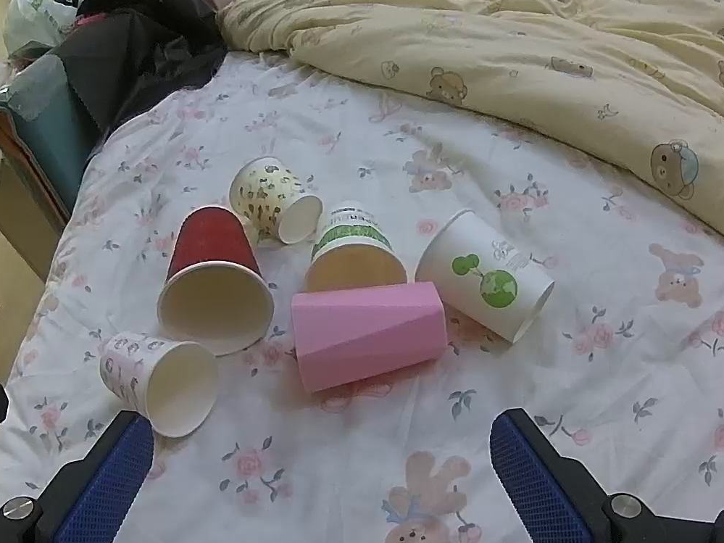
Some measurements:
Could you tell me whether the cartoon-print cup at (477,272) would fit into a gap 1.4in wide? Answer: no
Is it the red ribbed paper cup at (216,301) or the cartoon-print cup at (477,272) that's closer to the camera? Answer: cartoon-print cup
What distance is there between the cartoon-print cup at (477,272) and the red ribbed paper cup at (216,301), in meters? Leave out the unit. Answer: 0.188
